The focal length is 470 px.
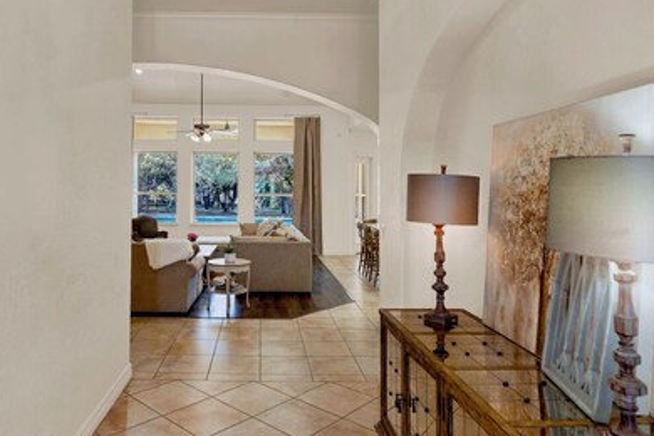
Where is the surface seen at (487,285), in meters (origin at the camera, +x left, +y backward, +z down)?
(-0.79, -2.59, 0.33)

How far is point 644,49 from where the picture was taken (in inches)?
65.0

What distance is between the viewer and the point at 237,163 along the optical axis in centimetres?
998

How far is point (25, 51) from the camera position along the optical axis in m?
1.85

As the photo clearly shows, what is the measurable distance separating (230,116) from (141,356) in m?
6.61

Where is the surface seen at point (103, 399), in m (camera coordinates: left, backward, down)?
(1.46, -3.01, 1.17)

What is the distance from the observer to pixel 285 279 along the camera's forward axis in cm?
652

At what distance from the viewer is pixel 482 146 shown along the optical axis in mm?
2720

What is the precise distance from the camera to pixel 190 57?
16.8 ft

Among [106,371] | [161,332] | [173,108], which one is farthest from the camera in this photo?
[173,108]

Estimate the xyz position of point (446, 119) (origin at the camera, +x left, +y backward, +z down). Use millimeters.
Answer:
(-743, -3123, -639)

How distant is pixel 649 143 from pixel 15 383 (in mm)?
2505

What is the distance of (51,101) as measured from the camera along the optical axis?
212 cm

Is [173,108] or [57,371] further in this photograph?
[173,108]

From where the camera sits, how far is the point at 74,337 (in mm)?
2499

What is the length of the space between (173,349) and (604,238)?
3837mm

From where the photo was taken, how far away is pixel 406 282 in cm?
360

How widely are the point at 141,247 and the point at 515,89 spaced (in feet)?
14.0

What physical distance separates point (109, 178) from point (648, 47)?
9.35ft

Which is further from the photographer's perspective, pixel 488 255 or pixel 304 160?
pixel 304 160

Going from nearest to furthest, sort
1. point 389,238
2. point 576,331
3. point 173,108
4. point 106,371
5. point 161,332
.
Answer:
point 576,331, point 106,371, point 389,238, point 161,332, point 173,108

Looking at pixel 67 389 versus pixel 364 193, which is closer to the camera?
pixel 67 389

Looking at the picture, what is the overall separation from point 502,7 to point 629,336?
1.72m
